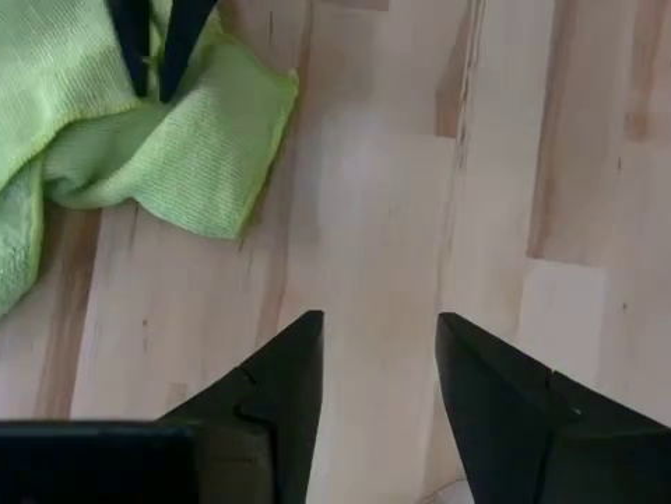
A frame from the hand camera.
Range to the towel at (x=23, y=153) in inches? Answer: 8.8
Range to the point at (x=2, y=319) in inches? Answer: 9.0
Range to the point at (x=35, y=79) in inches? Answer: 9.2
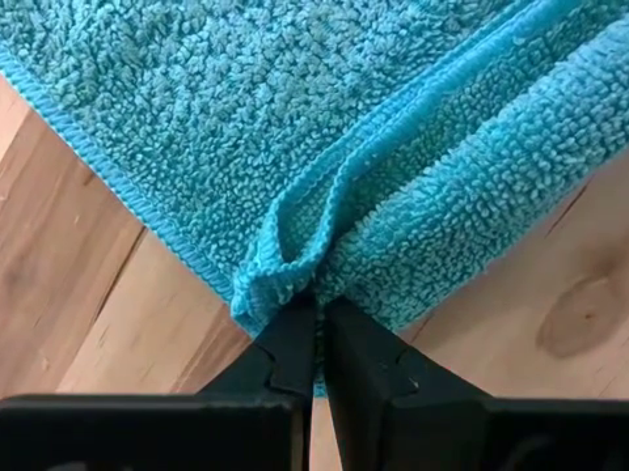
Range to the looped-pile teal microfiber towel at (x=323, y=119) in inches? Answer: 4.2
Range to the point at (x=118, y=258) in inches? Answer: 4.1
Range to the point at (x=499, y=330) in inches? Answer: 4.2
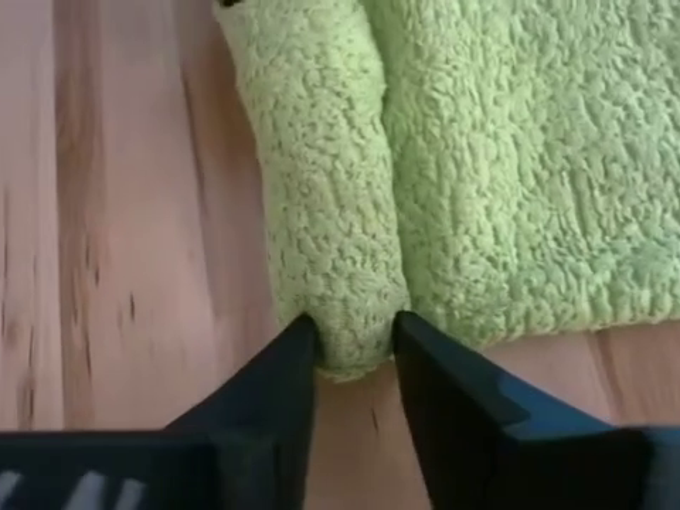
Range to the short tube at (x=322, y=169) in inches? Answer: 4.3
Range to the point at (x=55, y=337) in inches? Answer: 4.6
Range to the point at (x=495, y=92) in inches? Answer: 4.8
